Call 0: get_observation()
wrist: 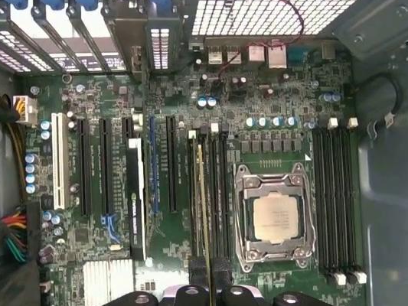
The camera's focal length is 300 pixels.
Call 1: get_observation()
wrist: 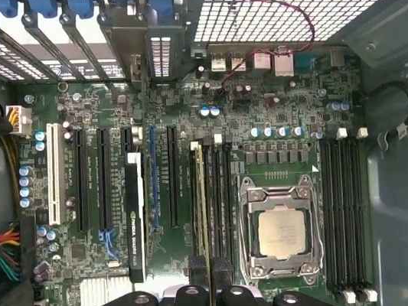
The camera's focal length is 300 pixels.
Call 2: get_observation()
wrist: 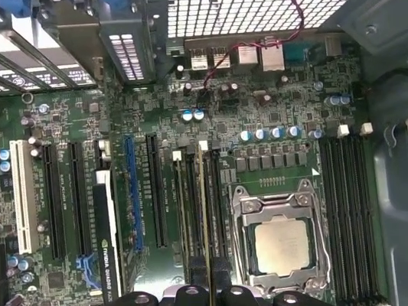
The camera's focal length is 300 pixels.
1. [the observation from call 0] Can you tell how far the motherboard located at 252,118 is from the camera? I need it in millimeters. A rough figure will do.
289 mm.
